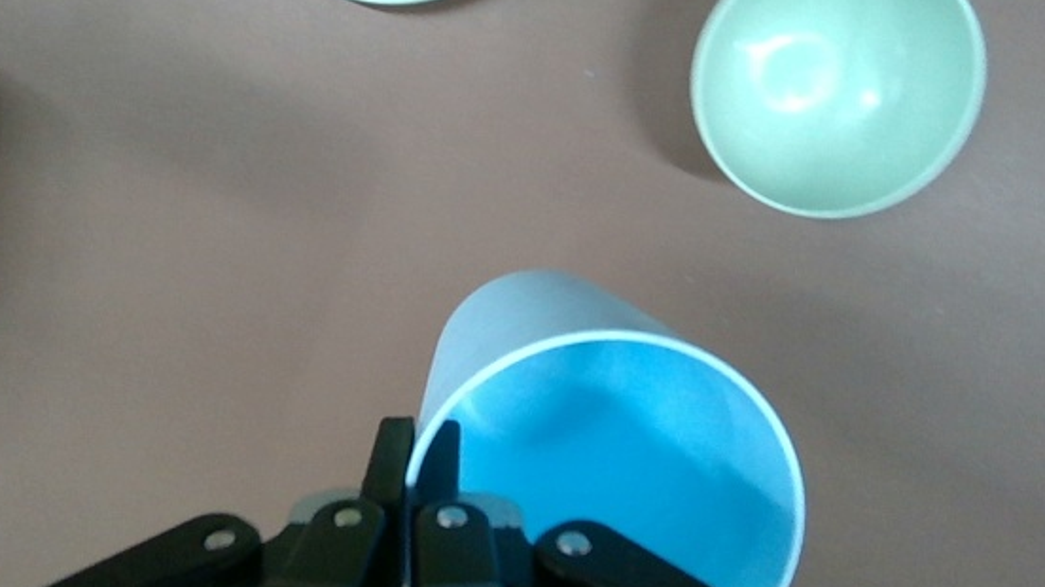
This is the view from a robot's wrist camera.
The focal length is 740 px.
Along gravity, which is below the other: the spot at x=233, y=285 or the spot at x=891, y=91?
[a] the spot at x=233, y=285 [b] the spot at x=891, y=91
[a] the spot at x=233, y=285

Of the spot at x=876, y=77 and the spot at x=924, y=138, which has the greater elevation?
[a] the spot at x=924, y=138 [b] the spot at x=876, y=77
[a] the spot at x=924, y=138

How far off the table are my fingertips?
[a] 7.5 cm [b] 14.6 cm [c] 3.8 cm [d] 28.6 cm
[d] 28.6 cm

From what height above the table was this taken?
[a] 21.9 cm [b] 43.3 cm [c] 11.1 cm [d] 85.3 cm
[b] 43.3 cm

